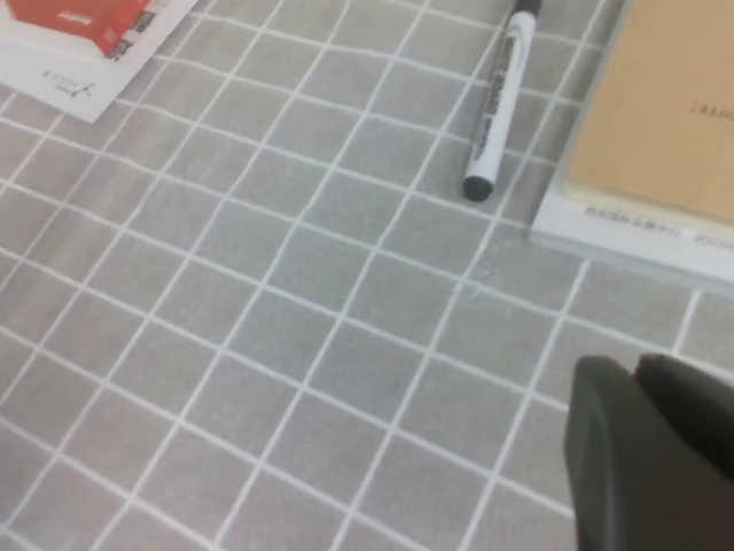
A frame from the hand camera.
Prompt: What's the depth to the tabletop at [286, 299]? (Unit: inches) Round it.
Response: 14 inches

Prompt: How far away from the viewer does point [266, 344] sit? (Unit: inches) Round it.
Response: 13 inches

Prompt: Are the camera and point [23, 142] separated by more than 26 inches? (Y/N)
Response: N

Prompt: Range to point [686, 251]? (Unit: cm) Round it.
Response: 30 centimetres

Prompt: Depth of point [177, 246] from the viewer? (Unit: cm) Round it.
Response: 38 centimetres

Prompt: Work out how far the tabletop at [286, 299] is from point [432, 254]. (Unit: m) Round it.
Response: 0.08 metres

